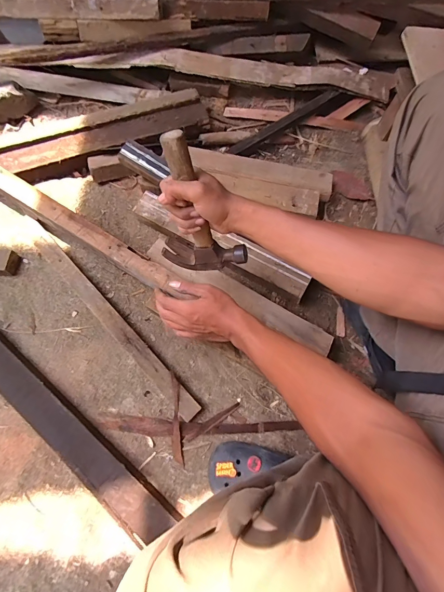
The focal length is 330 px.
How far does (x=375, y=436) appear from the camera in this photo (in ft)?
0.911

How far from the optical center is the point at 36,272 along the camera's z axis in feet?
2.201

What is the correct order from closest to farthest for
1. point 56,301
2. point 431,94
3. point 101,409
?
point 431,94 → point 101,409 → point 56,301

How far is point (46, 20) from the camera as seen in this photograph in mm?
717

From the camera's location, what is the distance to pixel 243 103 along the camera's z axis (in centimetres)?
83.4

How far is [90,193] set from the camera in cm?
73.2

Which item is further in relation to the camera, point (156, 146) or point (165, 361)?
point (156, 146)

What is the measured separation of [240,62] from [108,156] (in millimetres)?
404

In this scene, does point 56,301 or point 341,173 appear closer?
point 56,301

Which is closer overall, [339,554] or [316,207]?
[339,554]

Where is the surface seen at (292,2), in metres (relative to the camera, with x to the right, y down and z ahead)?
(0.171, -0.710, 0.734)

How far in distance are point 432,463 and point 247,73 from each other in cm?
86.8

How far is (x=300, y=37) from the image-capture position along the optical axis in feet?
2.498

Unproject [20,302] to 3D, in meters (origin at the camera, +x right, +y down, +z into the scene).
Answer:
(-0.393, 0.009, 0.649)

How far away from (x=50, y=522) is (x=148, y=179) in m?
0.618

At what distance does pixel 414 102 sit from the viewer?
0.323 meters

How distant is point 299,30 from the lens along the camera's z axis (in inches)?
30.78

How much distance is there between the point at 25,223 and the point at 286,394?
2.110 feet

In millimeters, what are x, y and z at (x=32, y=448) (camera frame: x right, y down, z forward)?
(-312, 249, 566)

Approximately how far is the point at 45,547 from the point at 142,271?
1.459 feet

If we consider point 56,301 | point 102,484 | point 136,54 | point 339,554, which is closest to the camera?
point 339,554

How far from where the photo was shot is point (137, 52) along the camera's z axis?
745 millimetres

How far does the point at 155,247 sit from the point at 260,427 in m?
0.388
